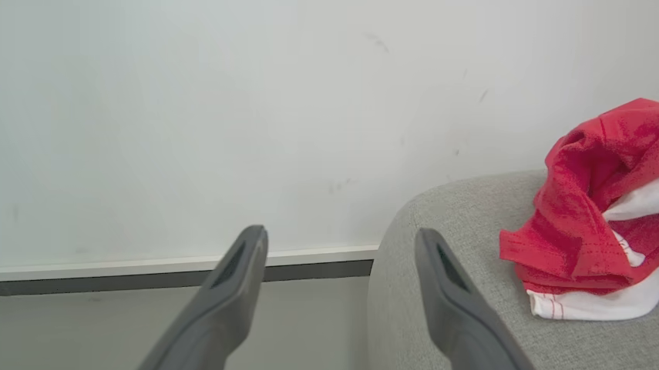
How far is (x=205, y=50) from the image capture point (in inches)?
20.98

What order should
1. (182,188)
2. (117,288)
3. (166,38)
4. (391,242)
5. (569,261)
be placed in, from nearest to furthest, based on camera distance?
1. (569,261)
2. (391,242)
3. (166,38)
4. (182,188)
5. (117,288)

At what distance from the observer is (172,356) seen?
0.222 ft

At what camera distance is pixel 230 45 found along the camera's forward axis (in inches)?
20.87

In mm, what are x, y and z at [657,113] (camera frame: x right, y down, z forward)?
(168, -37, 184)

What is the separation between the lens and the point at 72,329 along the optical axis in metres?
0.669

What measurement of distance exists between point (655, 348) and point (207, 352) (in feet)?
0.731

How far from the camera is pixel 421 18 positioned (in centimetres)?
51.3

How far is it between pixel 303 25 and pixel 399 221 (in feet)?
0.993

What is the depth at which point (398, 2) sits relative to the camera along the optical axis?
1.654ft

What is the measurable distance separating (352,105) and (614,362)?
1.512ft

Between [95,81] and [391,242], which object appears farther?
[95,81]

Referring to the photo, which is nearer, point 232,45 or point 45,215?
point 232,45

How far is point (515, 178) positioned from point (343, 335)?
15.95 inches

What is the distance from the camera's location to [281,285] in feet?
2.407

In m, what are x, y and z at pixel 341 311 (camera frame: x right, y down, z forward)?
(0.021, 0.230, 0.663)

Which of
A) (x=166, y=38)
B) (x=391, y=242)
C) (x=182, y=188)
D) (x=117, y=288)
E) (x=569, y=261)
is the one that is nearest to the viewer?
(x=569, y=261)

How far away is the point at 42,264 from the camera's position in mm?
712

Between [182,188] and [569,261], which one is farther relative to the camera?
[182,188]

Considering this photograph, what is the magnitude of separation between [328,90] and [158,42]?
0.238m

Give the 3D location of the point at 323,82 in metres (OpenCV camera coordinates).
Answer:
(-0.009, -0.146, 0.554)

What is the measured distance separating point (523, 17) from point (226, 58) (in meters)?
0.408

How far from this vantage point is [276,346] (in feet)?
1.993
